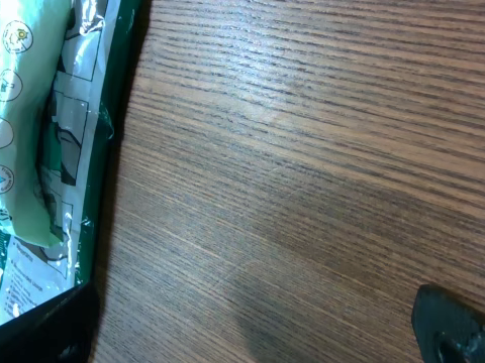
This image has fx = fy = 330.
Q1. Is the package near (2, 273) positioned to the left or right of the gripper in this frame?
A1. left

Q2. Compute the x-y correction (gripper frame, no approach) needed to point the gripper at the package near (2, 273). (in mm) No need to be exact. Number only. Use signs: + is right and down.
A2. [-145, 54]

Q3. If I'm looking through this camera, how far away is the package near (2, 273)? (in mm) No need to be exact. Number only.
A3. 185

